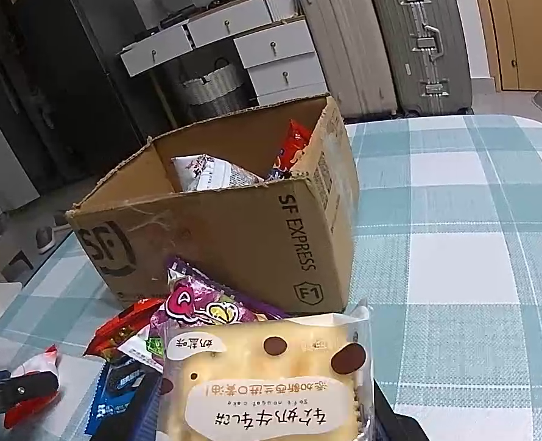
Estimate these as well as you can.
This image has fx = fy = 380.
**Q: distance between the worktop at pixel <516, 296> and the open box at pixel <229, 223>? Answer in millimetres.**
205mm

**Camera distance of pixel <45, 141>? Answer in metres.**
2.58m

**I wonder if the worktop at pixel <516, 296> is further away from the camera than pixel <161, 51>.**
no

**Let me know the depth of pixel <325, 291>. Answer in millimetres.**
247mm

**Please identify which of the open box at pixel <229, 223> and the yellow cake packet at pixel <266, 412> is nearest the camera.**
the yellow cake packet

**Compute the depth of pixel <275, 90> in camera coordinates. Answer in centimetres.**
195cm

